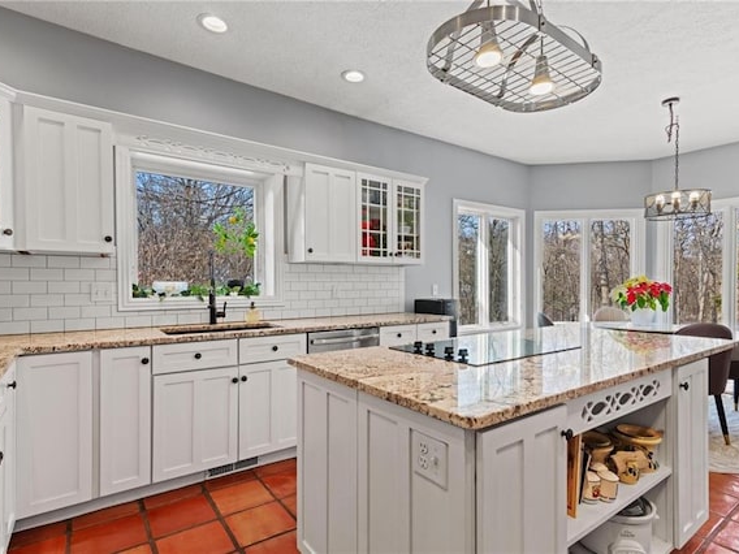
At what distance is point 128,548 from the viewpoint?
207 cm

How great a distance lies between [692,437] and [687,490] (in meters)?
0.24

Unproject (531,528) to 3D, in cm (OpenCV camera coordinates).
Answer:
(49, 75, 128)

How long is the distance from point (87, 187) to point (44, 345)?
0.94m

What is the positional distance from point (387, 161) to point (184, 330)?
8.08ft

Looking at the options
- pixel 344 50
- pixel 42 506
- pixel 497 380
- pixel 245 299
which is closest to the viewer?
pixel 497 380

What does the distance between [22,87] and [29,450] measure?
6.68ft

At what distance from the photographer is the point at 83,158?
8.33ft

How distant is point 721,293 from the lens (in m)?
4.78

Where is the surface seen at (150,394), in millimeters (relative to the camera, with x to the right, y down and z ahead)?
(-1239, 665, 2459)

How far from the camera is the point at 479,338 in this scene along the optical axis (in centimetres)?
236

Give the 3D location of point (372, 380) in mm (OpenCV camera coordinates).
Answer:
(12, 353, 1470)

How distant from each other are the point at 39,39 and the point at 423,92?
101 inches

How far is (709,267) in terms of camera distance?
4.91 meters

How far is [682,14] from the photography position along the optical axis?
2.40 m

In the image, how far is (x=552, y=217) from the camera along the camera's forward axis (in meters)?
5.67

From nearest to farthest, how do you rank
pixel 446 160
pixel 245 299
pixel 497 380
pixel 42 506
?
pixel 497 380
pixel 42 506
pixel 245 299
pixel 446 160

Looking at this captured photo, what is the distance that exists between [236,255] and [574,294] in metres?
4.33

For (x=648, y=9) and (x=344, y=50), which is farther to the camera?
(x=344, y=50)

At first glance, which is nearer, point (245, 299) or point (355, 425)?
point (355, 425)

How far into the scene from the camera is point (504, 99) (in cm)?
179

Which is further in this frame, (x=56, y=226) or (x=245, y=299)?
(x=245, y=299)

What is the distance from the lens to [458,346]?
6.90 ft
